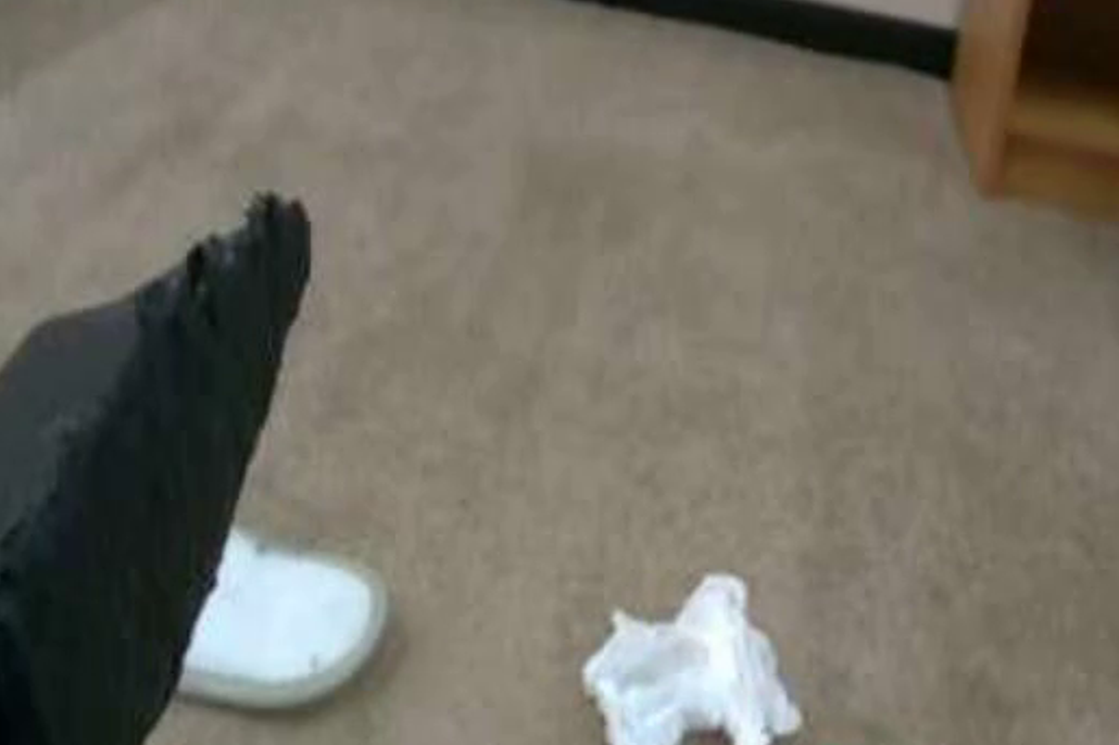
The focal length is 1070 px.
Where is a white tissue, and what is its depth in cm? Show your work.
Location: (702, 670)
Edges: (607, 727), (774, 658)
Apparent size = sqrt((774 - 607)^2 + (727 - 658)^2) = 181 px
True size: about 9.7 cm
Depth = focal length * true size / apparent size = 1070 * 9.7 / 181 = 57.3 cm
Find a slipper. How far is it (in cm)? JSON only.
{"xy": [290, 622], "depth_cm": 56.4}
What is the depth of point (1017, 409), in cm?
84.5
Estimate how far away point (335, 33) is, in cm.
128.0
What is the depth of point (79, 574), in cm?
7.5
